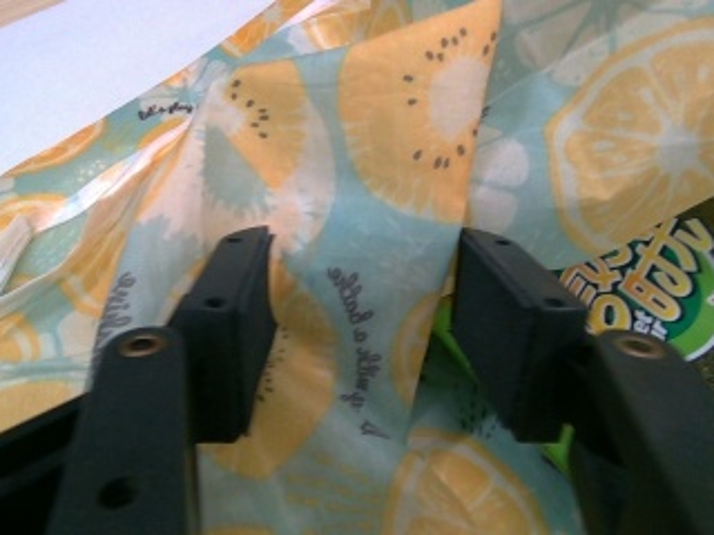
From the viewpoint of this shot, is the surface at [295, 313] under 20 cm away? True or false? true
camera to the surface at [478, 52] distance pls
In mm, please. around 94 mm
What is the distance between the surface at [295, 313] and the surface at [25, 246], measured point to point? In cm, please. around 10.5 cm
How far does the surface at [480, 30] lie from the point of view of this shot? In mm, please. around 94 mm
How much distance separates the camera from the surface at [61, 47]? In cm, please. around 23.2 cm
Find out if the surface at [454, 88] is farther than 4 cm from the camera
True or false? true
